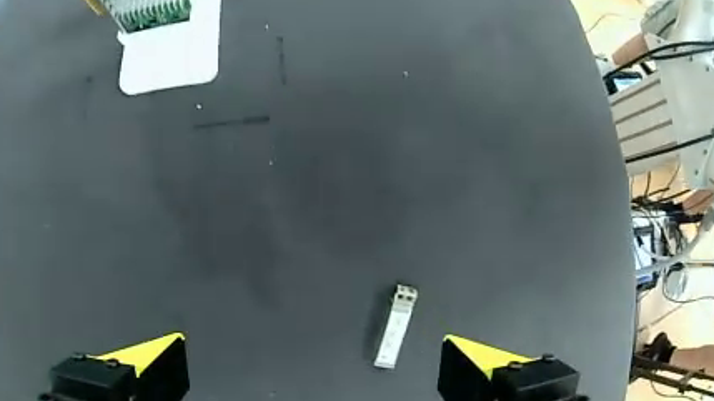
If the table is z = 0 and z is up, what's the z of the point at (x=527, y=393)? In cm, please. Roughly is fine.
16
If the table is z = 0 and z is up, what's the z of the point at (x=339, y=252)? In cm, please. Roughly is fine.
0
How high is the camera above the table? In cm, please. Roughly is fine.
22
